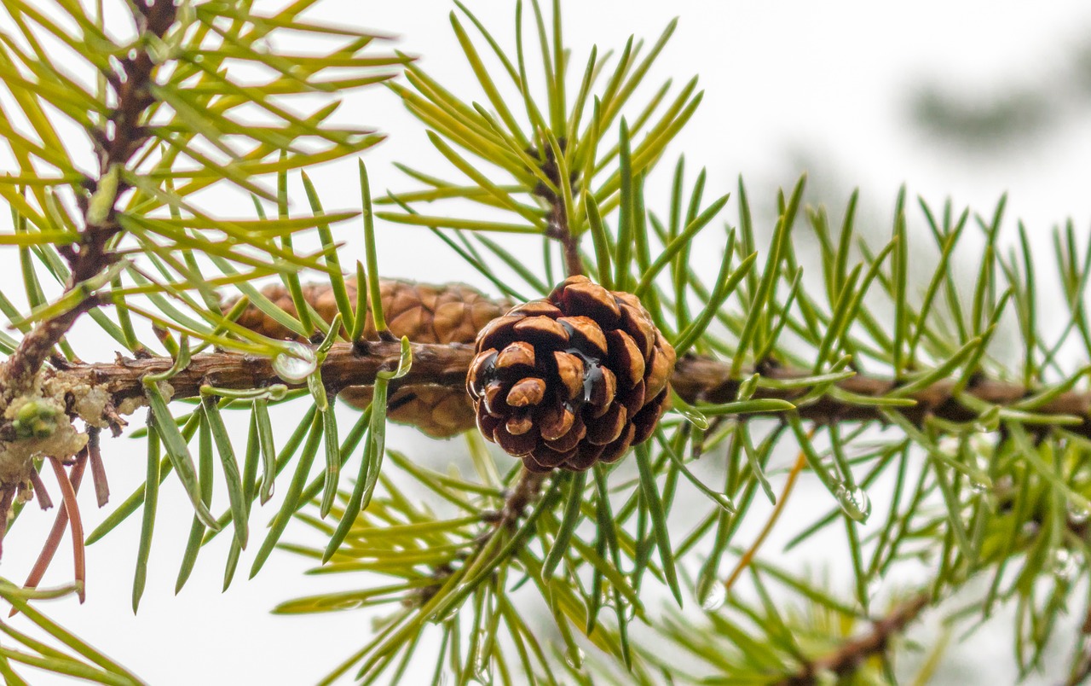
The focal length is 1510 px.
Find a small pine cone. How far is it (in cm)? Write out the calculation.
Position in the image: (571, 377)
Edges: (477, 412), (666, 342)
Apparent size = sqrt((666 - 477)^2 + (412 - 342)^2) = 202 px
True size ≈ 2.8 cm
Distance from the camera = focal length * true size / apparent size = 1510 * 2.8 / 202 = 20.9 cm
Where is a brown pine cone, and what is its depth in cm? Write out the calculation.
Position in the image: (401, 320)
Edges: (227, 305), (471, 401)
Apparent size = sqrt((471 - 227)^2 + (401 - 305)^2) = 262 px
True size ≈ 4.2 cm
Distance from the camera = focal length * true size / apparent size = 1510 * 4.2 / 262 = 24.2 cm
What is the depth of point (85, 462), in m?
0.212
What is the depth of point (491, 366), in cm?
20.4
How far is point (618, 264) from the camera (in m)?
0.231
